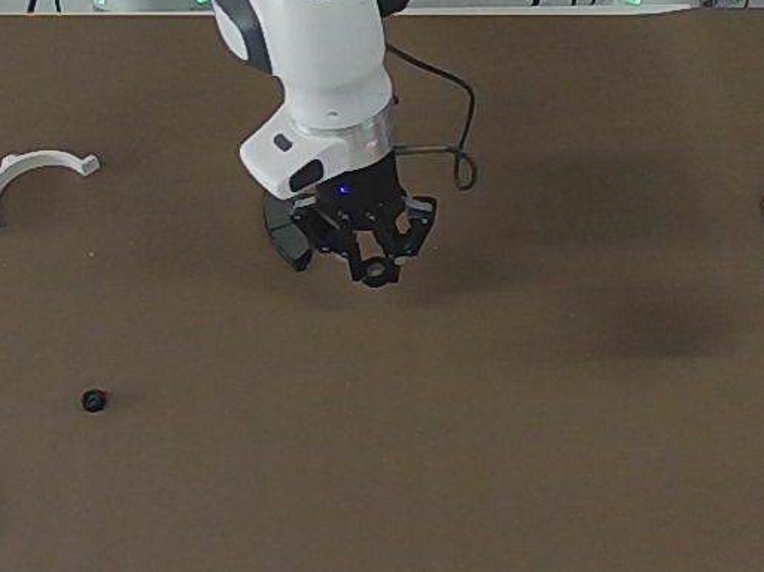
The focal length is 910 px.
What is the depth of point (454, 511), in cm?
85.6
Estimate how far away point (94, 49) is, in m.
1.196
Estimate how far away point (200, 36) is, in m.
1.209
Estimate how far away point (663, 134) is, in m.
1.129
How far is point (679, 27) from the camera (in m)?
1.233
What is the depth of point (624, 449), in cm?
89.3
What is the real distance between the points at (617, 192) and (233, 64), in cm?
51.6
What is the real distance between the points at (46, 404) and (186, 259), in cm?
20.3
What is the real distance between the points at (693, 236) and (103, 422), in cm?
66.1
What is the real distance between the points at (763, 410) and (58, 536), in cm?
68.6
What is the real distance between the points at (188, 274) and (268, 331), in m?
0.115
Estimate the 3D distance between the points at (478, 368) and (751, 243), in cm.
34.9
